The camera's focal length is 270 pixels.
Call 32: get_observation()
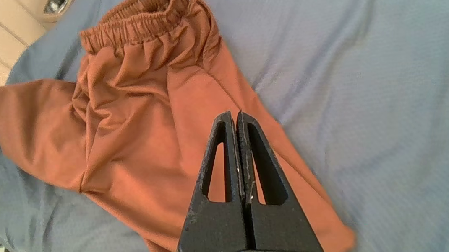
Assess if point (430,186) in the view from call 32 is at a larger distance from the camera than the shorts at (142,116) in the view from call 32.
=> No.
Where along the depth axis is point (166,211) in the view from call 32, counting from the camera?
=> About 34.4 cm.
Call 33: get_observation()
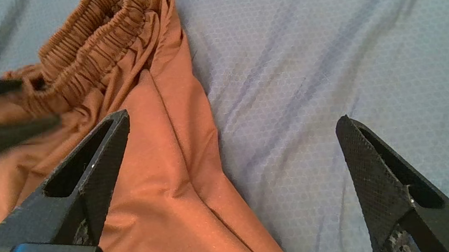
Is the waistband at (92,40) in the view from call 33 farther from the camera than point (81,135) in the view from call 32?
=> No.
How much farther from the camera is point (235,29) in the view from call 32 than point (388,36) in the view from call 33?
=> 18.9 cm.
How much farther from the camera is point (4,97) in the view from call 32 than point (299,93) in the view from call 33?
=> 12.3 cm.
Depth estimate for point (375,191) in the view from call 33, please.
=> About 8.9 cm.
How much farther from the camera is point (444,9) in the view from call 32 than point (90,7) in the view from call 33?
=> 10.1 cm.
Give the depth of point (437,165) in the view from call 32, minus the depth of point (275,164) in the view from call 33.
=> 4.8 cm.
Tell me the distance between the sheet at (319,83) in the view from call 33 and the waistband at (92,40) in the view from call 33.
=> About 24.1 cm.
